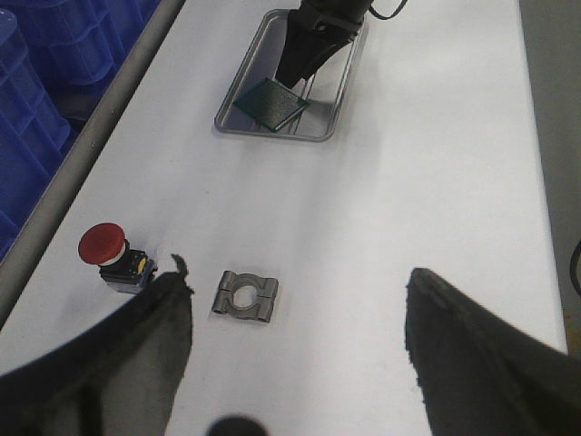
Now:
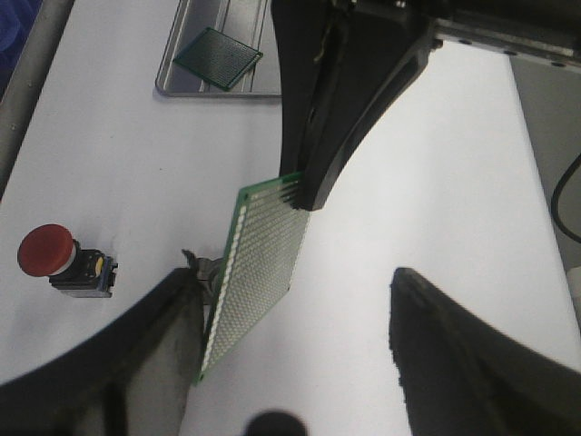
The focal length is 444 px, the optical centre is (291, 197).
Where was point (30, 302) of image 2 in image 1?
[80, 291]
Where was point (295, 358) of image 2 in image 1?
[298, 373]
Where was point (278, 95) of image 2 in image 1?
[318, 140]
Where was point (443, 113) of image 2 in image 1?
[467, 171]
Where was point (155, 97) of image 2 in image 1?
[213, 132]
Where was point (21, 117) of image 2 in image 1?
[100, 137]
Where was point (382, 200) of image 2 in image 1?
[399, 241]
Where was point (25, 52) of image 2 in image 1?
[113, 84]
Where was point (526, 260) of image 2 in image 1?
[529, 313]
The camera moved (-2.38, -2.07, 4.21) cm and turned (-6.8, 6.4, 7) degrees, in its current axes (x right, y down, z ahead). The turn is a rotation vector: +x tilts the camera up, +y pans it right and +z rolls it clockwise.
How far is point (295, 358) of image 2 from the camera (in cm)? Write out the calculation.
In image 1: (298, 373)
Lens distortion: small
Corrected for the turn = (298, 373) rotated by (6.8, -6.4, -7) degrees = (267, 316)
Parallax in y = 316 - 358 = -42 px
Pixels from centre = 316 - 197 = 119 px
Depth = (focal length * move down - pixels from centre * move ahead) / parallax = (444 * (-2.07) - 119 * 4.21) / (-42) = (-919.08 - 500.99) / (-42) = -1420.07 / (-42) = 33.8 cm
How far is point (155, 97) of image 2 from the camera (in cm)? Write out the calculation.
In image 1: (213, 132)
Lens distortion: small
Corrected for the turn = (213, 132) rotated by (6.8, -6.4, -7) degrees = (147, 88)
Parallax in y = 88 - 97 = -9 px, too small to triangulate
Depth ≈ 46.4 cm
